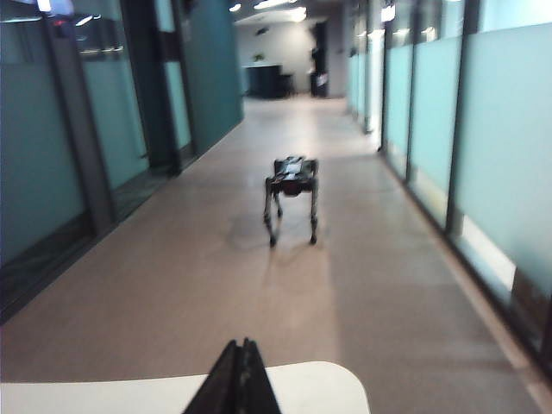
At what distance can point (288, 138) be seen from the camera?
528.3 centimetres

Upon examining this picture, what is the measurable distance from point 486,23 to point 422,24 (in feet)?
3.33

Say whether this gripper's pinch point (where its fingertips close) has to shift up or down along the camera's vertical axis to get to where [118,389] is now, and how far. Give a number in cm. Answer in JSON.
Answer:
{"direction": "down", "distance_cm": 16.7}

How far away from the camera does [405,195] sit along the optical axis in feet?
10.41

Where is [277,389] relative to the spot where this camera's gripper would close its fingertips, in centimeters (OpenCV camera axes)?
(0.5, 15.9, 32.5)

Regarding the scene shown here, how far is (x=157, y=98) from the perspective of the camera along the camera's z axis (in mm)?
4236

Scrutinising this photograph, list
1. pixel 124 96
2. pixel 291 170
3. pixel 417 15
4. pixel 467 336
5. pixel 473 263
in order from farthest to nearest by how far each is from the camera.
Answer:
pixel 124 96 → pixel 417 15 → pixel 291 170 → pixel 473 263 → pixel 467 336

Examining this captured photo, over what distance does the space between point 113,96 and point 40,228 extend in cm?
160.6

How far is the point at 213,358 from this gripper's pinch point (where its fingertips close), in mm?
1598

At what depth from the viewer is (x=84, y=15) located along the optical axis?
314.2 centimetres

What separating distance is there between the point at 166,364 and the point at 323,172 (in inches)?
105.46

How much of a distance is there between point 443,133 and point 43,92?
8.316ft

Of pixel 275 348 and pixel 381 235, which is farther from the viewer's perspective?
pixel 381 235

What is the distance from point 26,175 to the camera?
2272mm

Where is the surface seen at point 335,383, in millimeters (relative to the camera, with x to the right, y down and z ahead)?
(58, 191, 423)

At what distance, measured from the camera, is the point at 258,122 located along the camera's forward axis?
624.0 cm

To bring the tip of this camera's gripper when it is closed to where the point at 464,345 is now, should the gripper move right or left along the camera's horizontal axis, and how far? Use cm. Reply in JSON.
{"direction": "right", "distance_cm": 72.2}

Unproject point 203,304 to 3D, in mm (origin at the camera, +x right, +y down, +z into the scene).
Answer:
(-379, 484, 1931)

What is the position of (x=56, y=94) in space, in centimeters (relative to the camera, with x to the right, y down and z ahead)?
(-150.5, -74.6, 264.2)

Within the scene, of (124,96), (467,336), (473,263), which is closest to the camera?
(467,336)

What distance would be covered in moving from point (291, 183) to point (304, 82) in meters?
4.71

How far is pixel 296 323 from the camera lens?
5.667 feet

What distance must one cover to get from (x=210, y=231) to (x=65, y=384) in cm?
233.8

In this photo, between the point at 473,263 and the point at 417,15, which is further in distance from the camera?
the point at 417,15

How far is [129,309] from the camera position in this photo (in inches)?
76.42

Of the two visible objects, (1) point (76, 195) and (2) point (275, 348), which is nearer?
(2) point (275, 348)

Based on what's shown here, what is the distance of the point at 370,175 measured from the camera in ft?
12.27
